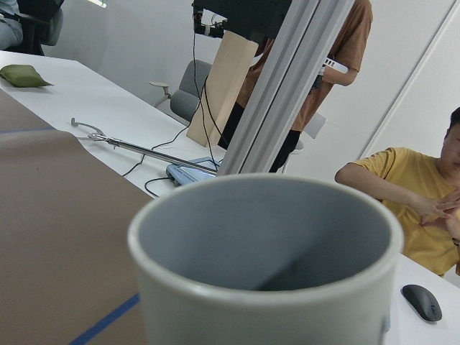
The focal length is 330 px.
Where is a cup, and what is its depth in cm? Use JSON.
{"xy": [251, 259], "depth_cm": 15.0}
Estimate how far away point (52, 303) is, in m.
0.33
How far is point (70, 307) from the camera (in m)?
0.34
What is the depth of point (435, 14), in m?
1.90
